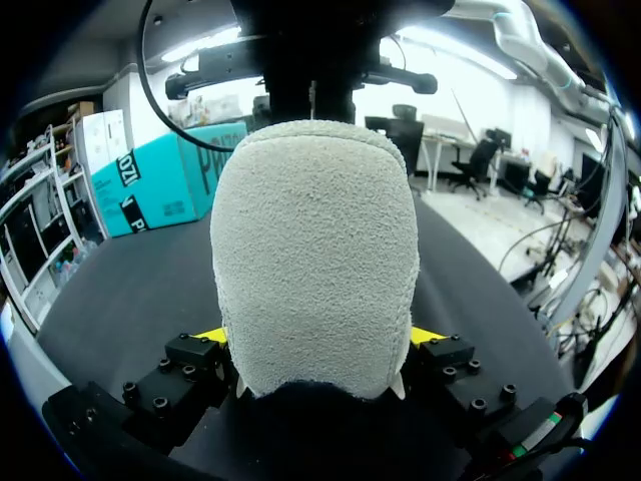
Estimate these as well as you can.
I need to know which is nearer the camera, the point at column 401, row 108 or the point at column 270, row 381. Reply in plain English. Between the point at column 401, row 108 and the point at column 270, row 381, the one more in the foreground is the point at column 270, row 381.
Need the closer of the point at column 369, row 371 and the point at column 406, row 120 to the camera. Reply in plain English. Looking at the point at column 369, row 371 and the point at column 406, row 120, the camera sits closer to the point at column 369, row 371.
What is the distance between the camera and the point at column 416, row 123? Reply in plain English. The distance from the camera to the point at column 416, row 123 comes out to 1.72 metres.
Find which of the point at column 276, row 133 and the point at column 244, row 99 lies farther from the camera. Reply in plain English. Comparing the point at column 244, row 99 and the point at column 276, row 133, the more distant object is the point at column 244, row 99.
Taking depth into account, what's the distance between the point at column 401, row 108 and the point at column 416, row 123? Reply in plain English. The distance of the point at column 401, row 108 from the point at column 416, row 123 is about 0.22 metres.
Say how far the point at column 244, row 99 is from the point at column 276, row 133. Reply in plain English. The estimated distance from the point at column 276, row 133 to the point at column 244, row 99 is 3.17 metres.
